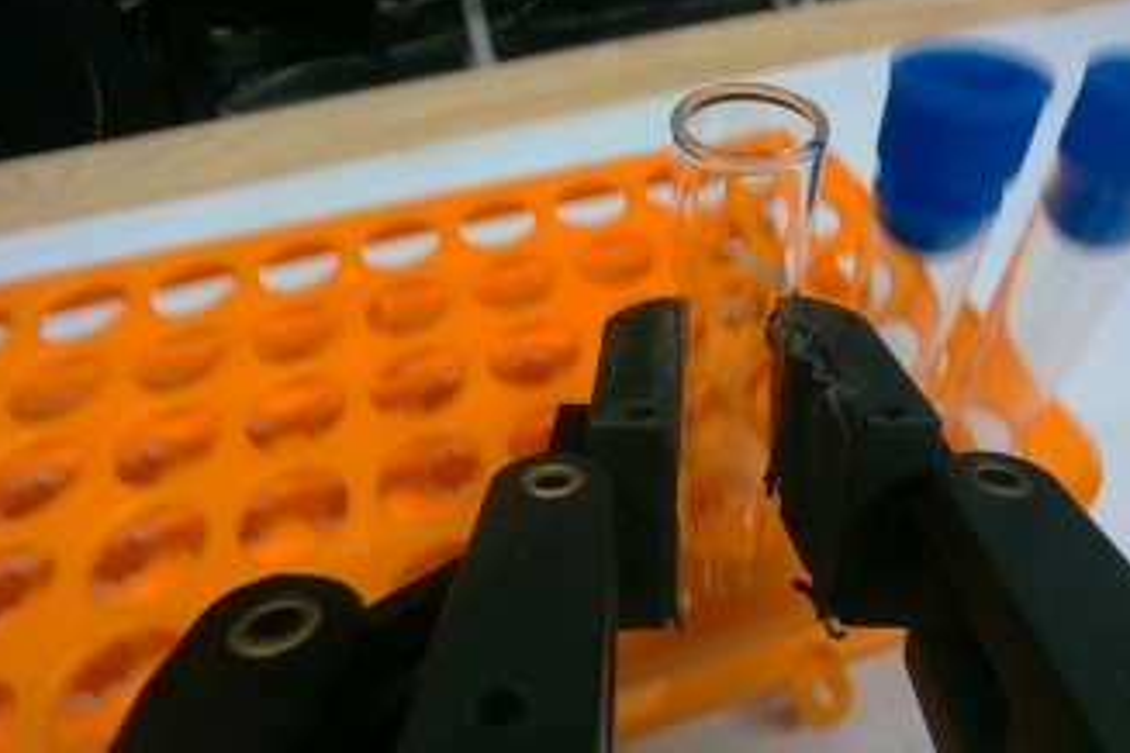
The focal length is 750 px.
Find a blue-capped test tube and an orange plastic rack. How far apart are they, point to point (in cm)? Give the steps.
Blue-capped test tube: pixel (969, 88), depth ≈ 7.5 cm
Orange plastic rack: pixel (229, 412), depth ≈ 14.0 cm
Offset in the image plane ≈ 11.8 cm
Depth offset = 14.0 - 7.5 = 6.5 cm
Total distance = √(offset in the image plane² + depth offset²) = √(11.8² + 6.5²) = 13.5 cm
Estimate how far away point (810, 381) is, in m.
0.08
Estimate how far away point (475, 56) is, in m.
1.57
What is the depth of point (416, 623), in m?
0.07
